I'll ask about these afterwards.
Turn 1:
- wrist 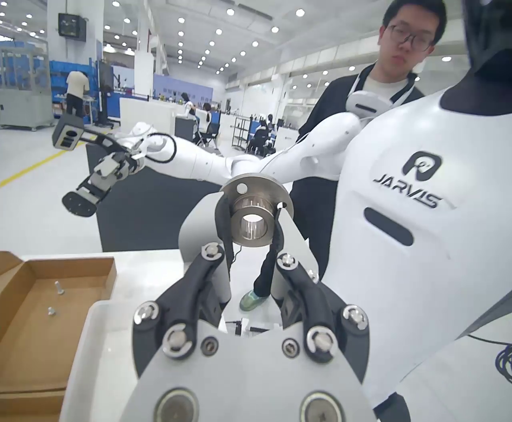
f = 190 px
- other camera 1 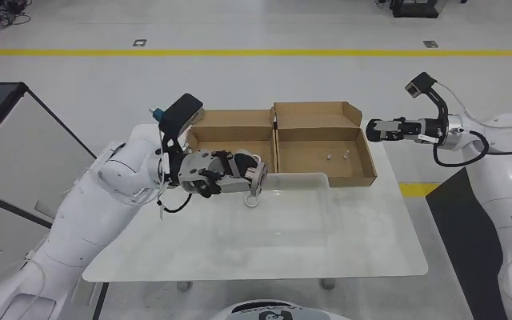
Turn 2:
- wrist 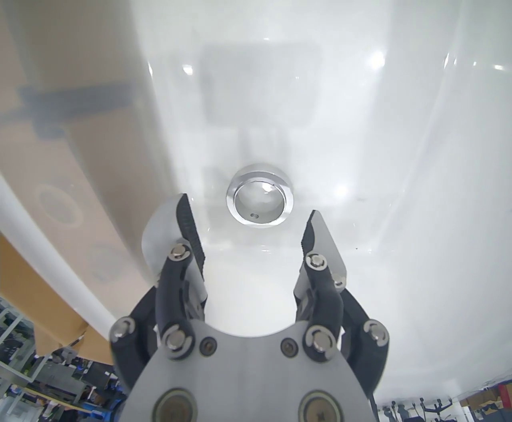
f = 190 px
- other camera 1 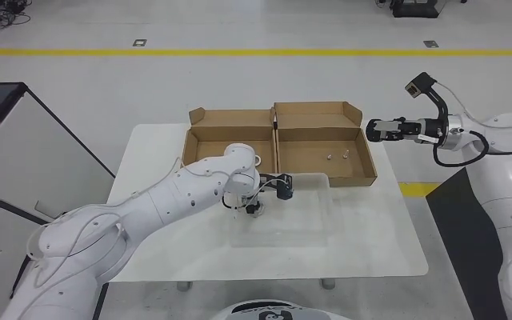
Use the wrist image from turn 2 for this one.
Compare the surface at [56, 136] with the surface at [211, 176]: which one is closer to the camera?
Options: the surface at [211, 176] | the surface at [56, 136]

the surface at [56, 136]

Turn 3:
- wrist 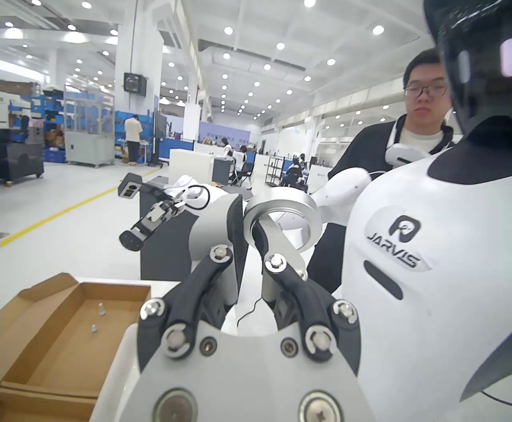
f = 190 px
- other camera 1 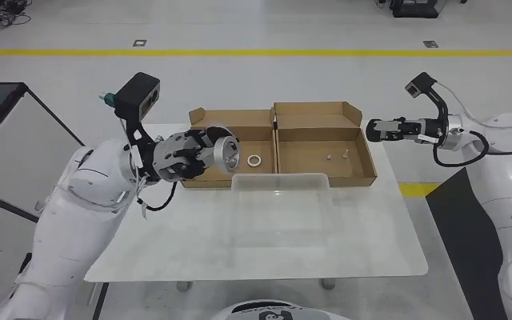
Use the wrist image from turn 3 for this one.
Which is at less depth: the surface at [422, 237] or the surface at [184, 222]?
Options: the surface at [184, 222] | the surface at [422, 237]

the surface at [422, 237]

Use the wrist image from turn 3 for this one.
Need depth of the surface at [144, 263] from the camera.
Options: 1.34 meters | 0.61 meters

1.34 meters

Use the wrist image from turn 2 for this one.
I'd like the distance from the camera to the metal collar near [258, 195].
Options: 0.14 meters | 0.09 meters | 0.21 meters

0.14 meters

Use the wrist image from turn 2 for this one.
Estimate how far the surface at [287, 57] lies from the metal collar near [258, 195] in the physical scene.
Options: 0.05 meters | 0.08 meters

0.08 meters

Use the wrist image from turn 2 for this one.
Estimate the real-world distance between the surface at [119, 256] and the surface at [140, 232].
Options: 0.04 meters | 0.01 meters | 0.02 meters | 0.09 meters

0.02 meters

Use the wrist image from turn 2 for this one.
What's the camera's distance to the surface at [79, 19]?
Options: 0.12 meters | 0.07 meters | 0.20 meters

0.07 meters

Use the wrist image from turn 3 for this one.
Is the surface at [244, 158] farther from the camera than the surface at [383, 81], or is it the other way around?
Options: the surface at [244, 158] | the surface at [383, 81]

the surface at [383, 81]

